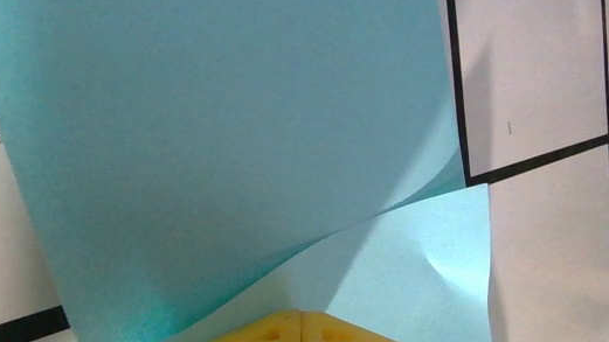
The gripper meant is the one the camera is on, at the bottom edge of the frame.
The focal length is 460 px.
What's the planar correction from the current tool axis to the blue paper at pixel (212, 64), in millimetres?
left 16 millimetres / up 52 millimetres
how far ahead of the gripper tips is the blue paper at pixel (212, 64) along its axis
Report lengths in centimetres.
1.5 centimetres
